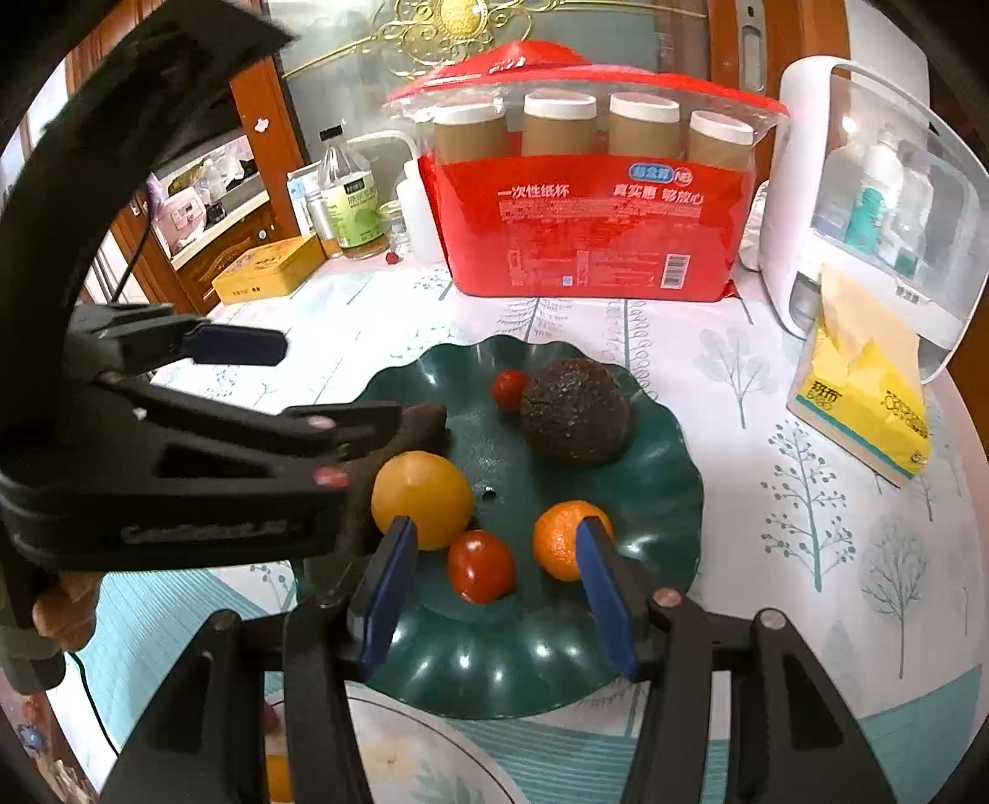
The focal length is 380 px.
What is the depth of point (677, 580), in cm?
15.4
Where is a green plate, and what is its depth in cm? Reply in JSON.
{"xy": [523, 654], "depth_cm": 15.7}
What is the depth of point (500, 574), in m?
0.168
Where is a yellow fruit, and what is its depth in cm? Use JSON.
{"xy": [420, 487], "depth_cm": 17.6}
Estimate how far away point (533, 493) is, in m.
0.214
